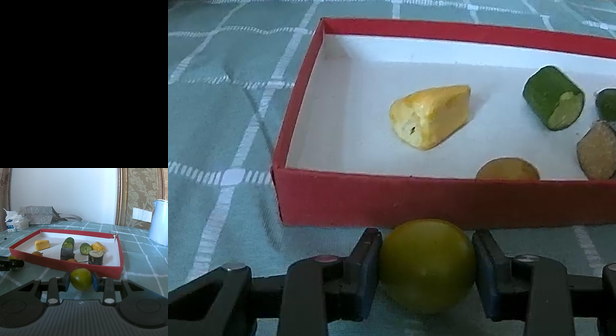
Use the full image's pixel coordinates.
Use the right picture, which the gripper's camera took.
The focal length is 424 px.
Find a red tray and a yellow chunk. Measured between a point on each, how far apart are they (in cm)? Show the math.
Red tray: at (522, 202), depth ≈ 18.4 cm
Yellow chunk: at (431, 117), depth ≈ 22.7 cm
Difference in the image plane ≈ 5.6 cm
Depth difference = 22.7 - 18.4 = 4.3 cm
Straight-line distance = √(difference in the image plane² + depth difference²) = √(5.6² + 4.3²) = 7.1 cm
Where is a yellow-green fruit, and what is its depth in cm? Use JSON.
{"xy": [428, 265], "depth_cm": 12.5}
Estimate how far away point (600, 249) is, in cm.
19.0
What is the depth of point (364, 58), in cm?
32.7
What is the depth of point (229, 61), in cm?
30.8
